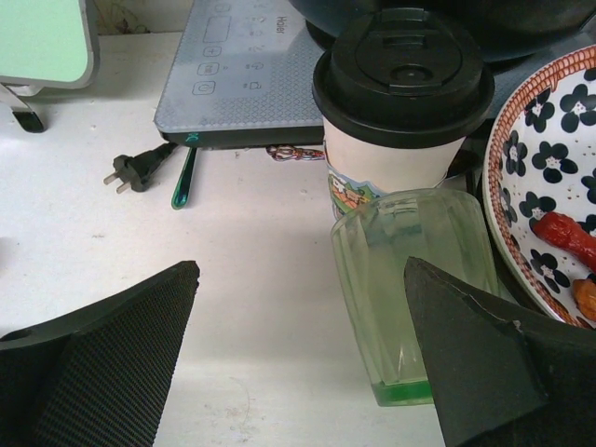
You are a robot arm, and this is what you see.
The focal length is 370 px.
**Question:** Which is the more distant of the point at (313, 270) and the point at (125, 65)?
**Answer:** the point at (125, 65)

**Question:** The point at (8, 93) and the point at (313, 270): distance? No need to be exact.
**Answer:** 31cm

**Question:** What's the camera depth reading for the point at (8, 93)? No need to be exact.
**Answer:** 32cm

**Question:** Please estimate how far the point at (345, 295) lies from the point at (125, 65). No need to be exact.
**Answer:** 37cm

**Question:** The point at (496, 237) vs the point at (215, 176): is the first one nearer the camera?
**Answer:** yes

